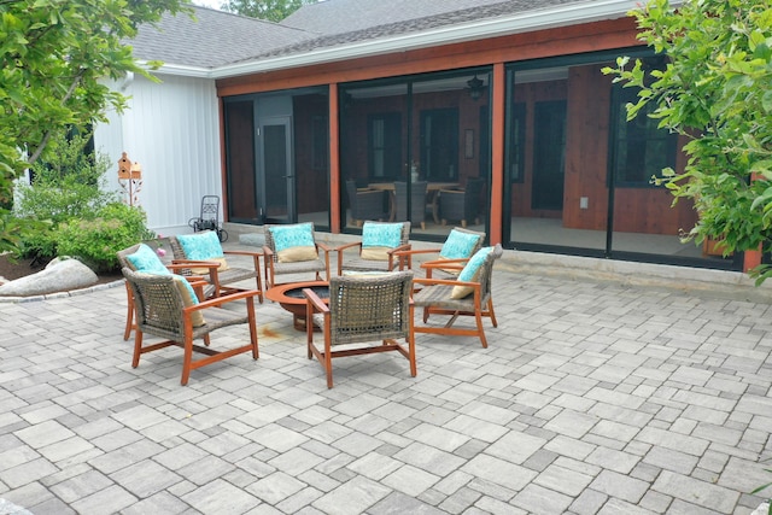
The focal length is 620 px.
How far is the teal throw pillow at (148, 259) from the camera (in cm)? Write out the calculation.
Opposite edges: (140, 243), (165, 275)
True size ≈ 30.8 cm
Size in pixels = √((165 - 140)² + (275 - 243)²) = 41 px
Depth = focal length · true size / size in pixels = 620 · 30.8 / 41 = 465.8 cm
